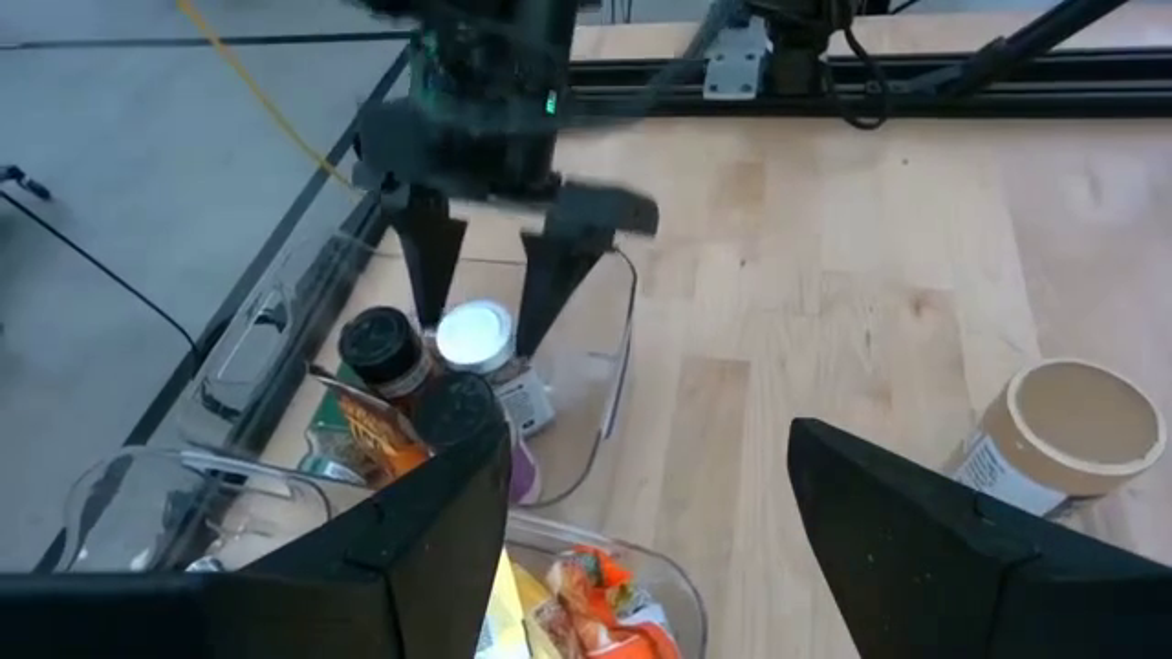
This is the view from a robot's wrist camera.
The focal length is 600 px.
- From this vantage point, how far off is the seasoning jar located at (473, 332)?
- 13.3 inches, roughly.
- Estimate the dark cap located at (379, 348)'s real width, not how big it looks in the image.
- Around 1.5 inches, I'd say.
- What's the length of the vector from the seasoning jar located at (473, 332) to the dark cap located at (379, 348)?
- Approximately 2.1 inches.
